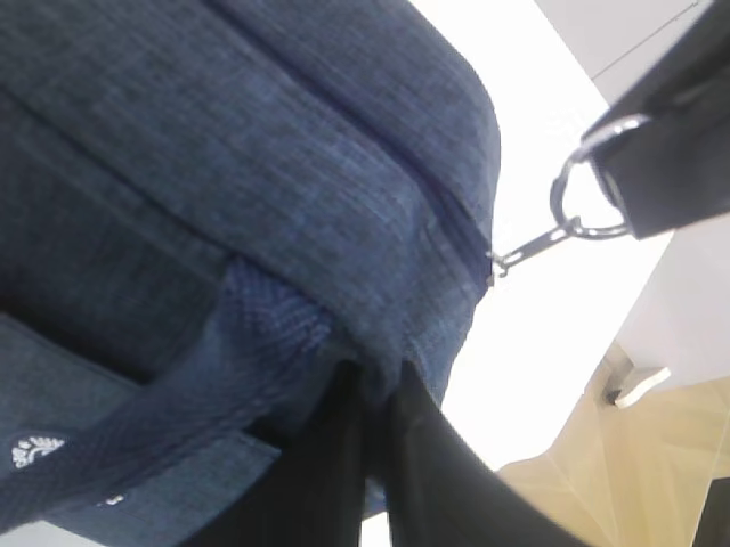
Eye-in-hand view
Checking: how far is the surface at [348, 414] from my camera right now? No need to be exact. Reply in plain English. The surface at [348, 414] is at a depth of 9 cm.
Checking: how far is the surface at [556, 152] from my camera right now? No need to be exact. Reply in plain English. The surface at [556, 152] is at a depth of 54 cm.
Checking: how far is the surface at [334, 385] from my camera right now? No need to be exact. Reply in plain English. The surface at [334, 385] is at a depth of 10 cm.
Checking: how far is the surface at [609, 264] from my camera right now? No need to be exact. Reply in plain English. The surface at [609, 264] is at a depth of 52 cm.
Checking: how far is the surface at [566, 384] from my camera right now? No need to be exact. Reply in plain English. The surface at [566, 384] is at a depth of 43 cm.
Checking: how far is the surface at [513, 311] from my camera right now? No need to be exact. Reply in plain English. The surface at [513, 311] is at a depth of 42 cm.
